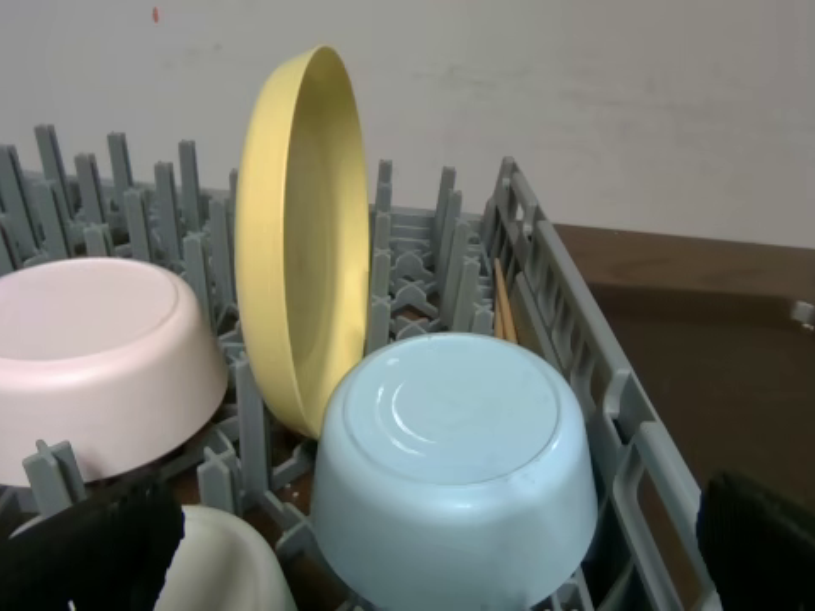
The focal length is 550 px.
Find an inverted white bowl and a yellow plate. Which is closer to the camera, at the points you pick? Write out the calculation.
Inverted white bowl: at (77, 382), depth ~ 20.8 cm
Yellow plate: at (299, 238), depth ~ 29.3 cm
Compare the depths: 20.8 < 29.3
Closer to the camera: inverted white bowl
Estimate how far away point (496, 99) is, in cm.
55.6
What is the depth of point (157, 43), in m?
0.512
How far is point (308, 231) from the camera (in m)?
0.305
